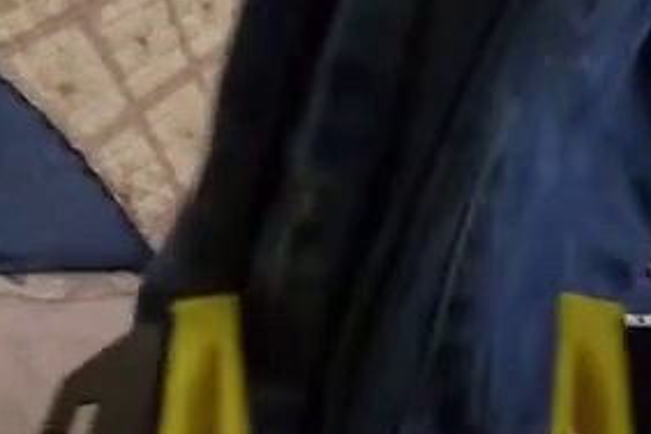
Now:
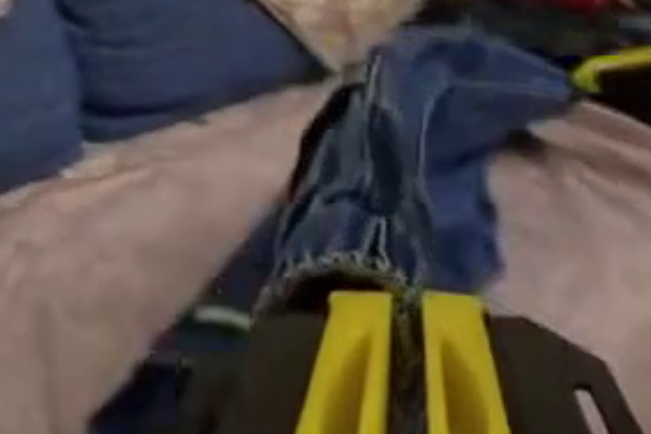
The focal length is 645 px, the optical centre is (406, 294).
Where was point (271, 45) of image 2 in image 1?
[103, 224]
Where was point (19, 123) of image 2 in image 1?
out of view
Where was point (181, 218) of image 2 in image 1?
out of view
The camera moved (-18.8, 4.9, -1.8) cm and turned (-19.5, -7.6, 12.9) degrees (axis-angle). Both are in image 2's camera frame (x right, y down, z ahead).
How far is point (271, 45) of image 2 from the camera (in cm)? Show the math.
Same point in image 1: (103, 224)
Lens distortion: too large to triangulate
Depth ~ 93.6 cm
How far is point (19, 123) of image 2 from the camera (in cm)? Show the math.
Same point in image 1: out of view, so can't triangulate
Depth ~ 64.1 cm
